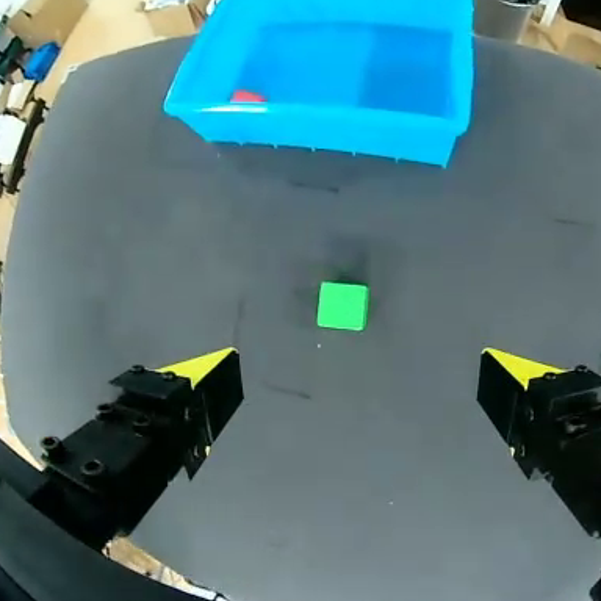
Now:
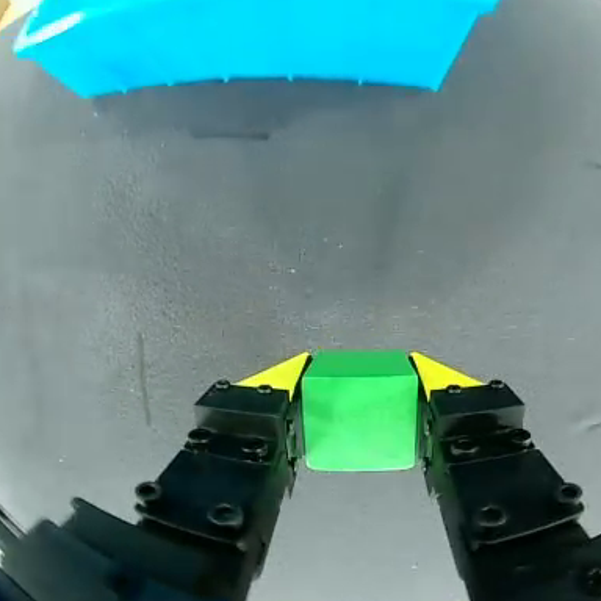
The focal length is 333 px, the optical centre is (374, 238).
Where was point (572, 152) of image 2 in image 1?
[542, 212]
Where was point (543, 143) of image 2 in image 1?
[519, 205]
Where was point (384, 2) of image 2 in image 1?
[405, 126]
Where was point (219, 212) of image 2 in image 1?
[305, 234]
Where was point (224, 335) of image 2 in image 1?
[298, 307]
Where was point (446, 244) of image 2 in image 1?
[439, 268]
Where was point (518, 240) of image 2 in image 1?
[489, 270]
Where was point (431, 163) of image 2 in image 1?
[436, 217]
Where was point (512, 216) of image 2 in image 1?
[486, 254]
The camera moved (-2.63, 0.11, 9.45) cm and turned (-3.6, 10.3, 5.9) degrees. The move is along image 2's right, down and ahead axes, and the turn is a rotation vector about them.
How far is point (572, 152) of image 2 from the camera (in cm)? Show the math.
Same point in image 1: (542, 212)
Lens distortion: too large to triangulate
Depth ≈ 15.5 cm
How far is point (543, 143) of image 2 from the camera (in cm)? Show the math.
Same point in image 1: (519, 205)
Lens distortion: too large to triangulate
Depth ≈ 15.4 cm
